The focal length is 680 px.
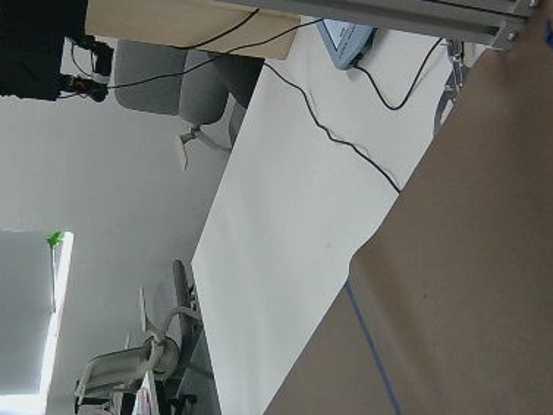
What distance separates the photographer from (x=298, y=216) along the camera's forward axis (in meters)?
1.256

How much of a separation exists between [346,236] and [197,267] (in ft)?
2.595

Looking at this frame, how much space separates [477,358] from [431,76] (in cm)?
40.6

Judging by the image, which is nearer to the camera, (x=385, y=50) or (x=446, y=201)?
(x=446, y=201)

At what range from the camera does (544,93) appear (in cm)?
58.9

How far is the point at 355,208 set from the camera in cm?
107.1

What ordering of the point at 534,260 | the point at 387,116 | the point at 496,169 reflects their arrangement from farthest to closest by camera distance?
1. the point at 387,116
2. the point at 496,169
3. the point at 534,260

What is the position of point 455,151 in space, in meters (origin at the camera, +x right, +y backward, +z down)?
(0.176, -0.690, -0.055)

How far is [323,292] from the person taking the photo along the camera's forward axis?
1.153 metres

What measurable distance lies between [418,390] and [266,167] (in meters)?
0.750

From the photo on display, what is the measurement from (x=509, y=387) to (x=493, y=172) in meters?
0.192

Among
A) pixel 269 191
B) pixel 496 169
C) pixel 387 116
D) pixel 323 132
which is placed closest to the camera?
pixel 496 169

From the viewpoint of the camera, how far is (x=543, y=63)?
0.592 metres

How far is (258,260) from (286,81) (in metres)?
0.374

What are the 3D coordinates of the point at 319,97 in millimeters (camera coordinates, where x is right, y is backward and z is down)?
(74, -1203, -194)

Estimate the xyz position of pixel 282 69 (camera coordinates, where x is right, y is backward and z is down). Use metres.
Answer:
(0.011, -1.352, -0.274)

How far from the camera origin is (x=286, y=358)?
1273 millimetres

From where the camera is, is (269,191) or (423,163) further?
(269,191)

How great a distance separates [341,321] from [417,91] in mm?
327

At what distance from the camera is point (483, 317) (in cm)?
64.6

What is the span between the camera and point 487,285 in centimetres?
64.1

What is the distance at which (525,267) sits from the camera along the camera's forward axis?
600 millimetres

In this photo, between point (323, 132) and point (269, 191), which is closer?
point (323, 132)
